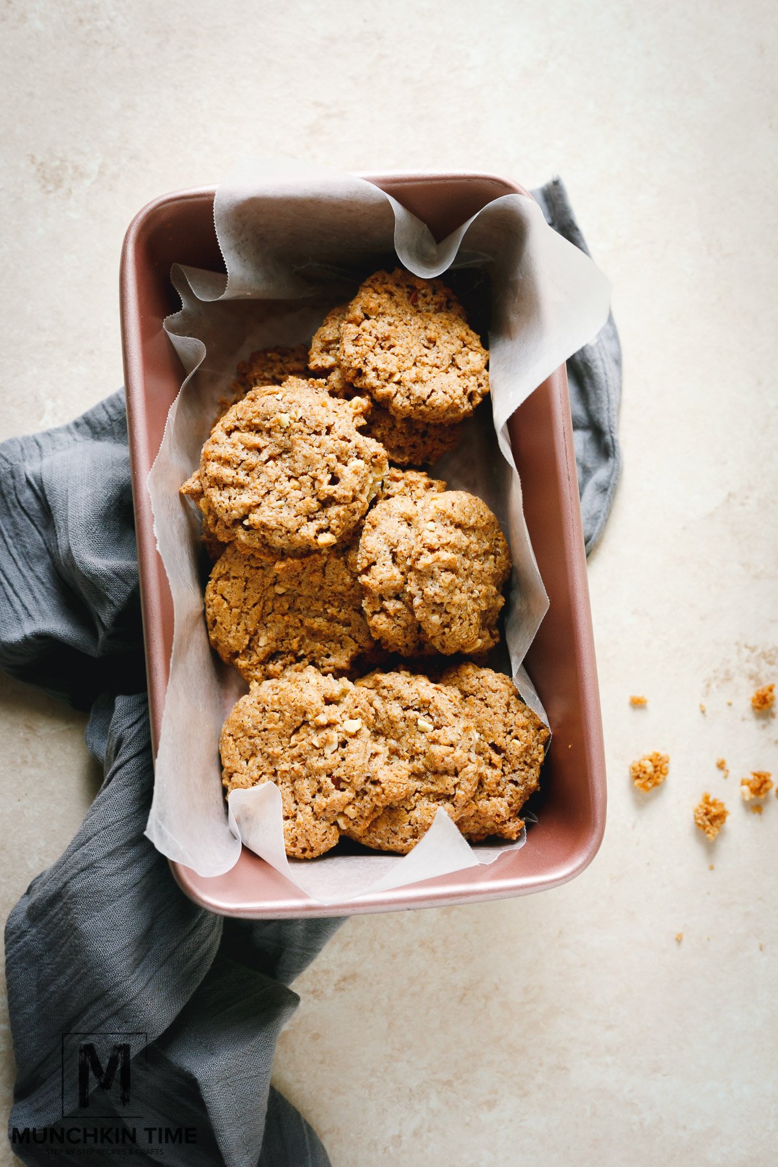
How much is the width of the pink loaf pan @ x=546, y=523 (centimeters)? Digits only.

15.8

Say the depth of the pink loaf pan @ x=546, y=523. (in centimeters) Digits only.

37.3

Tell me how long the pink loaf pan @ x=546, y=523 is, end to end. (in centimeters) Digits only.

25.9

